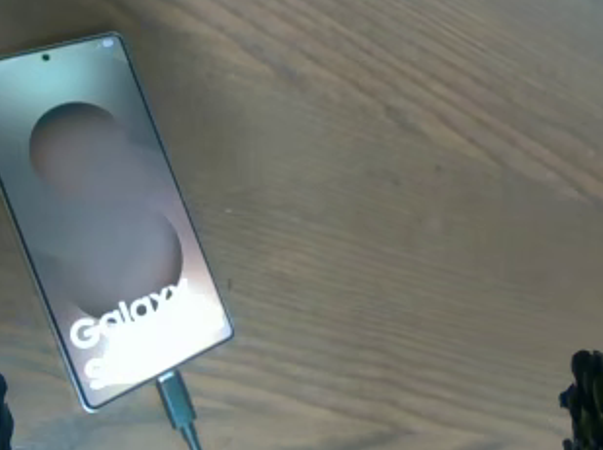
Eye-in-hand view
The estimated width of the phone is 75 millimetres.
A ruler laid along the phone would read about 158 millimetres.
